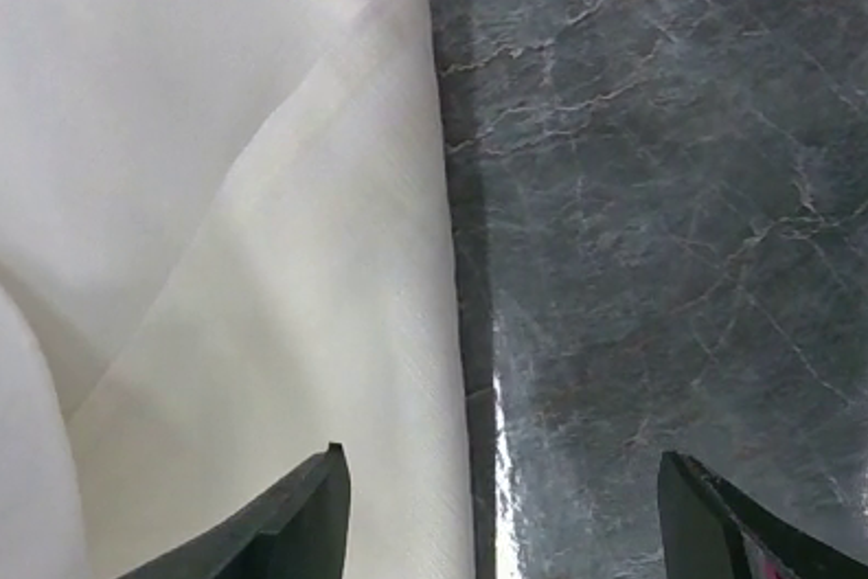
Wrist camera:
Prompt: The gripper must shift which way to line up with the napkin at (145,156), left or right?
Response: left

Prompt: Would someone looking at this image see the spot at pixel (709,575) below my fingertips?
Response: yes

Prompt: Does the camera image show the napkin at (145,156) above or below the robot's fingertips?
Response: above

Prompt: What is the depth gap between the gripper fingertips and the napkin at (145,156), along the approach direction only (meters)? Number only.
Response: 0.105

